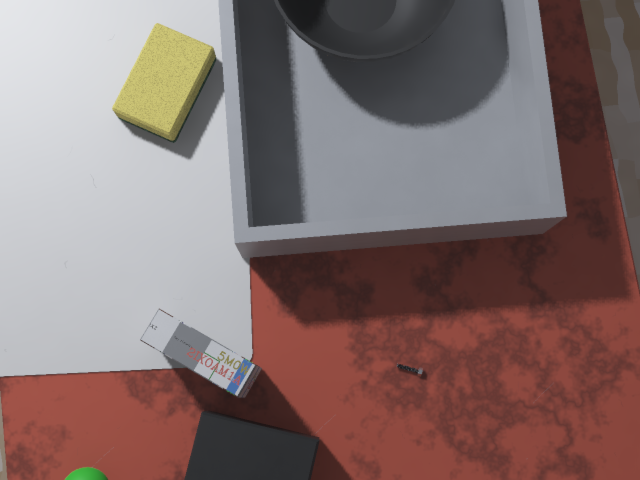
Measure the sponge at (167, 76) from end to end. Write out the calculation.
Physical size ≈ 9.0 cm
Edges: (142, 128), (188, 36)
Size in pixels = √((188 - 142)² + (128 - 36)²) = 103 px
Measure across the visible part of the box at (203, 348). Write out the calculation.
Physical size ≈ 2.7 cm
Edges: (192, 369), (210, 338)
Size in pixels = √((210 - 192)² + (369 - 338)²) = 36 px
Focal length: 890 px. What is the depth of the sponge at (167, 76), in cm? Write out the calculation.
Distance from the camera = focal length · physical size / size in pixels = 890 · 9.0 / 103 = 77.8 cm
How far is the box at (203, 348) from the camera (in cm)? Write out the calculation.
Distance from the camera = focal length · physical size / size in pixels = 890 · 2.7 / 36 = 66.8 cm
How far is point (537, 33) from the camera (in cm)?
72.4
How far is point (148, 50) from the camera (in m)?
0.771
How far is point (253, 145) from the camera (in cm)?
78.0
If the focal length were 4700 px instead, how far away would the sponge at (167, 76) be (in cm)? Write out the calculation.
Distance from the camera = focal length · physical size / size in pixels = 4700 · 9.0 / 103 = 410.7 cm
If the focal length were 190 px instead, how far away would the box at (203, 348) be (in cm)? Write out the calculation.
Distance from the camera = focal length · physical size / size in pixels = 190 · 2.7 / 36 = 14.2 cm
